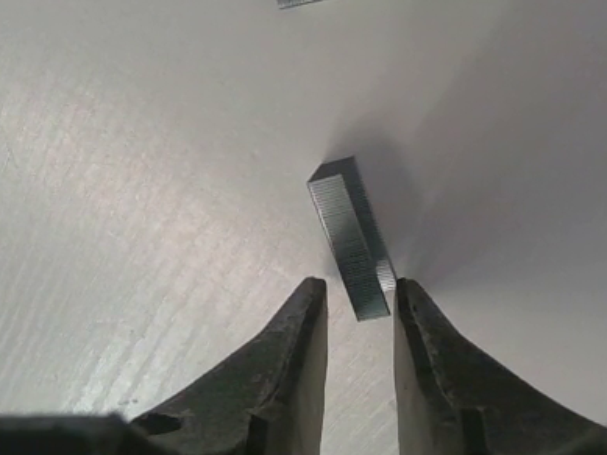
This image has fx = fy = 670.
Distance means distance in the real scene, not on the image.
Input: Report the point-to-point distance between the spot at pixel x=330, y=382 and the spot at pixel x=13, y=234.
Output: Straight line: 8.8 centimetres.
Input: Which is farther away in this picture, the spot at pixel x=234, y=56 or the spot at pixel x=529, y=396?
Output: I'd go with the spot at pixel x=234, y=56.
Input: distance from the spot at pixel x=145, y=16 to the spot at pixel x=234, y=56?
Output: Estimated: 2.1 centimetres.
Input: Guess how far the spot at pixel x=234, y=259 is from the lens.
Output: About 16.2 centimetres.
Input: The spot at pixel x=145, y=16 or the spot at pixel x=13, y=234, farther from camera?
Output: The spot at pixel x=13, y=234 is further away.
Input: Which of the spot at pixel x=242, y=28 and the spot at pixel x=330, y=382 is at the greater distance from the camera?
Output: I'd go with the spot at pixel x=330, y=382.
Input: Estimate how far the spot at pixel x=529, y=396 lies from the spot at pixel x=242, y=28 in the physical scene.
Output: Looks like 9.3 centimetres.
